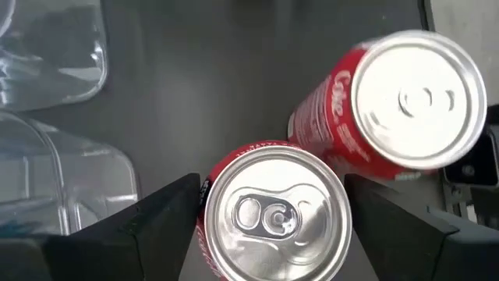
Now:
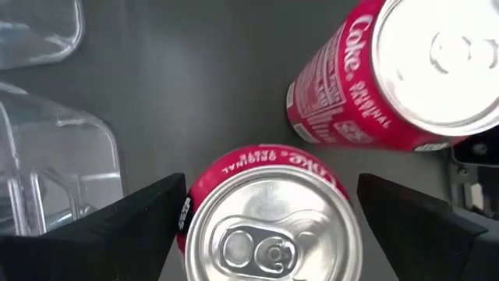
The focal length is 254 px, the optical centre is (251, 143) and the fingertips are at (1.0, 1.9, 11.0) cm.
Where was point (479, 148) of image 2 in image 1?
[468, 170]
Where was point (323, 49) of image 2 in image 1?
[315, 92]
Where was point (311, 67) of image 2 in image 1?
[306, 105]
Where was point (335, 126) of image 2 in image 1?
[329, 157]
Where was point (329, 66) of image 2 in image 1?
[320, 109]
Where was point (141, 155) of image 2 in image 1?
[156, 180]
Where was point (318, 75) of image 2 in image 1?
[312, 114]
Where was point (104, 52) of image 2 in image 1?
[126, 92]
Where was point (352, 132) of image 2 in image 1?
[342, 163]
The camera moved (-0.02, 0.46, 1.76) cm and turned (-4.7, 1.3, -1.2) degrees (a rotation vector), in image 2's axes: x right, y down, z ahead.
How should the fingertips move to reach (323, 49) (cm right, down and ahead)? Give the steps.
Match in image 1: (315, 92)
Lens distortion: small
Corrected for the turn = (315, 92) rotated by (4.7, -1.3, 1.2) degrees = (311, 72)
Shift in y = 72 - 49 = 23 px
Pixels from centre = 72 - 143 = -71 px
Depth = (focal length × move down - pixels from centre × move ahead) / shift = (254 × 0.46 - (-71) × 1.76) / 23 = (116.84 - (-124.96)) / 23 = 241.8 / 23 = 10.5 cm
Right of the camera = (x - centre x) × depth / focal length = (323 - 251) × 10.5 / 254 = 3.0 cm
Down from the camera = (y - centre y) × depth / focal length = (49 - 143) × 10.5 / 254 = -3.9 cm
Offset = (right, down, depth) - fingertips = (3.0, -3.9, 10.5) - (1.0, 1.9, 11.0) = (2.0, -5.8, -0.5) cm
Between the fingers? no
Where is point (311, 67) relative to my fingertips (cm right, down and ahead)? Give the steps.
Match in image 1: (306, 105)
Lens distortion: small
Corrected for the turn = (306, 105) rotated by (4.7, -1.3, 1.2) degrees = (302, 85)
Shift in y = 85 - 67 = 18 px
Pixels from centre = 85 - 143 = -58 px
Depth = (focal length × move down - pixels from centre × move ahead) / shift = (254 × 0.46 - (-58) × 1.76) / 18 = (116.84 - (-102.08)) / 18 = 218.92 / 18 = 12.2 cm
Right of the camera = (x - centre x) × depth / focal length = (311 - 251) × 12.2 / 254 = 2.9 cm
Down from the camera = (y - centre y) × depth / focal length = (67 - 143) × 12.2 / 254 = -3.7 cm
Offset = (right, down, depth) - fingertips = (2.9, -3.7, 12.2) - (1.0, 1.9, 11.0) = (1.9, -5.6, 1.2) cm
Between the fingers? no
